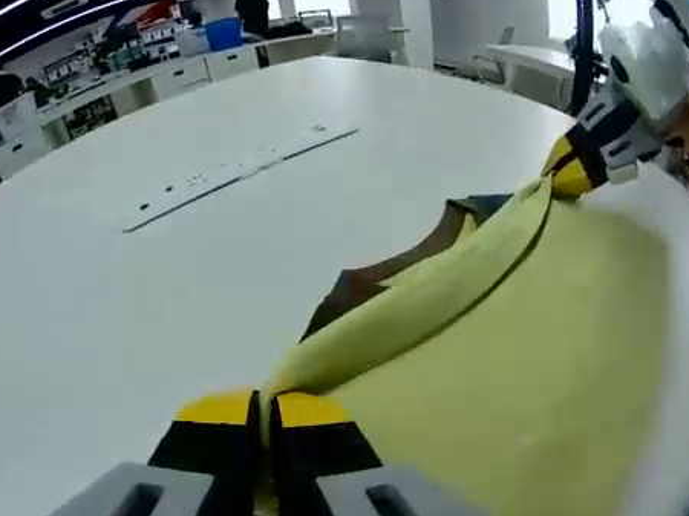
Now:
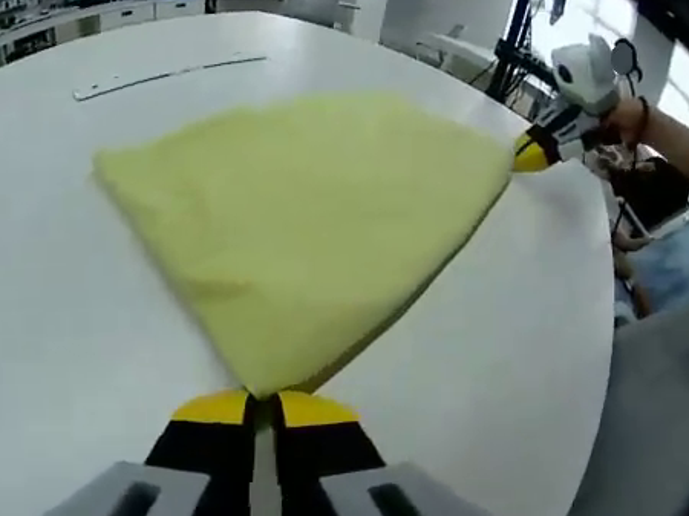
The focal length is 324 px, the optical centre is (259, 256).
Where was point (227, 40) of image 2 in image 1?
[299, 106]
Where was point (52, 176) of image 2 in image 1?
[98, 399]
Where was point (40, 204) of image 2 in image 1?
[89, 453]
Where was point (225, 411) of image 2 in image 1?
on the gripper
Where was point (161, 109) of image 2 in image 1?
[238, 258]
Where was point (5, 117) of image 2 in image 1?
[40, 247]
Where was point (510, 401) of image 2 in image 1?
out of view
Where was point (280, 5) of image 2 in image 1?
[332, 42]
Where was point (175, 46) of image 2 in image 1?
[238, 123]
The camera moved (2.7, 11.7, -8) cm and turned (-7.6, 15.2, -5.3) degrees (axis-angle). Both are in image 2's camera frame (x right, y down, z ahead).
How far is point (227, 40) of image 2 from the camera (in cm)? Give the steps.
In image 1: (299, 106)
Lens distortion: too large to triangulate
Depth by eye: about 52.4 cm
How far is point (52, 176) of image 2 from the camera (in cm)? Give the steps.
In image 1: (98, 399)
Lens distortion: too large to triangulate
Depth by eye: about 21.6 cm
